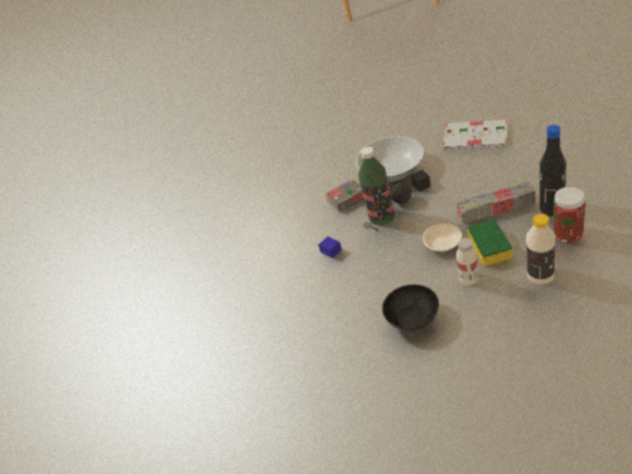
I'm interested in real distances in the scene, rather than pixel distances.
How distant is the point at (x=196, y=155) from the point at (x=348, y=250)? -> 0.77 m.
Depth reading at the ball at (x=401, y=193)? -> 1.54 m.
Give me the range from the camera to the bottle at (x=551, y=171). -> 1.31 m.
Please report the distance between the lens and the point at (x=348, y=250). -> 1.49 m.
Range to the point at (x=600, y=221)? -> 1.34 m.
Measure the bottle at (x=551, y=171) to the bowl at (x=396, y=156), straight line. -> 0.52 m.
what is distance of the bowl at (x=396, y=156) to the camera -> 1.73 m.
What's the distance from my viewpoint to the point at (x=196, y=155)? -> 2.03 m.
